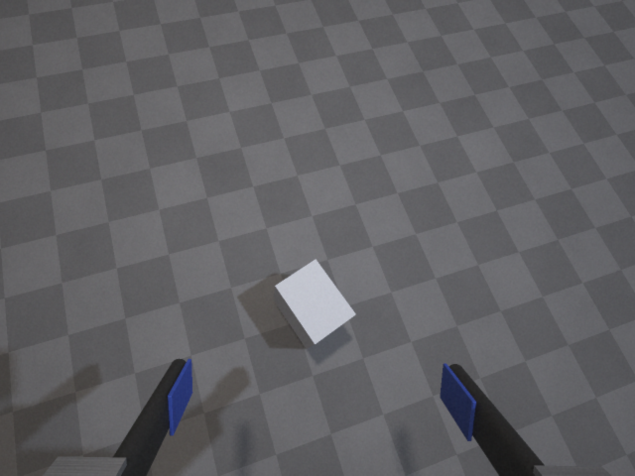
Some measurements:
The z-distance from the camera to the block at (312, 303) is 24.6 centimetres.
Measured point to point, the block at (312, 303) and the point at (194, 248) are 11.5 centimetres apart.
Measured from the camera, the closer of the point at (485, 43) and the point at (164, 261) is the point at (164, 261).
Looking through the camera, the point at (561, 348) is about 31.3 centimetres away.
The point at (632, 452) is at a depth of 29.3 centimetres.
